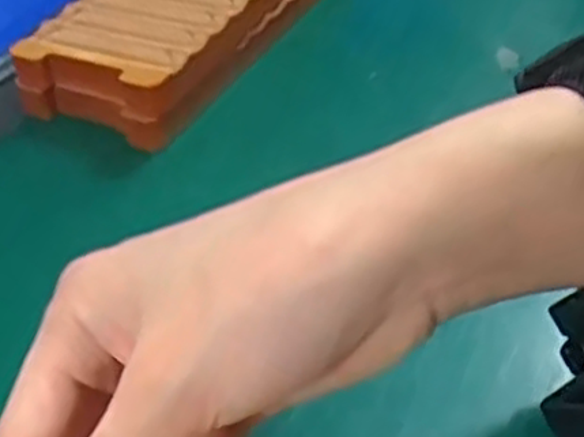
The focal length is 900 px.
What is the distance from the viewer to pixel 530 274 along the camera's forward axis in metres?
0.196

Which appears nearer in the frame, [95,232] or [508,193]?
[508,193]

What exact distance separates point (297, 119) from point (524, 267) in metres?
0.196

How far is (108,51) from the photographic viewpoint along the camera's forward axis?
14.18 inches

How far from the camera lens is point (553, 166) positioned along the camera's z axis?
7.18 inches

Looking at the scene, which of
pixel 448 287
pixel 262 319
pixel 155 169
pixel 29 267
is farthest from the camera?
pixel 155 169

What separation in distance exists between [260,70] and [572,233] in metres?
0.222

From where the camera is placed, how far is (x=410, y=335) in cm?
19.1

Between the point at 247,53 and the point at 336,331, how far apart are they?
0.764ft

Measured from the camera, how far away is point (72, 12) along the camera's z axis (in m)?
0.388

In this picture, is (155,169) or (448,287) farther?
(155,169)

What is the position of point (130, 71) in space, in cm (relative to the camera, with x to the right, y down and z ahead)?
(-6.2, -5.6, 34.7)

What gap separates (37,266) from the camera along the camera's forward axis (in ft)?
1.055

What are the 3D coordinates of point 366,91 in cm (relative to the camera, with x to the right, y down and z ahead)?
(3.1, -5.3, 38.1)

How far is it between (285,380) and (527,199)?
0.200 ft

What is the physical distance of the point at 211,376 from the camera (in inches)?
6.70

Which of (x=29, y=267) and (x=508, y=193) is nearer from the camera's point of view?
(x=508, y=193)

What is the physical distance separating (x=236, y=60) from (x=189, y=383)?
0.232 m

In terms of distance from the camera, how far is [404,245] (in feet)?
0.573

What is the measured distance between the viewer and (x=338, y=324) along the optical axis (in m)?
0.174

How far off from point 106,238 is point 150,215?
0.064 feet

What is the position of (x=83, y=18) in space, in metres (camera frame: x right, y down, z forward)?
(-0.088, -0.085, 0.383)

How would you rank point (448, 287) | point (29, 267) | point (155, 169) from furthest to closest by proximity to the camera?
1. point (155, 169)
2. point (29, 267)
3. point (448, 287)
